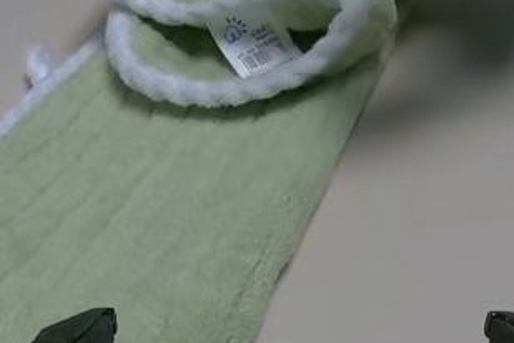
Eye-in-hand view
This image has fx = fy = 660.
The small white tag: which way does the green cloth at (163, 213) have to move to get there, right or left? right
Does the green cloth at (163, 213) need to move down or up in the image so that it reaches the small white tag? up
Quick check: is the small white tag too wide for fingers that open to 1 cm? Write 1 for yes and 0 for no. 1
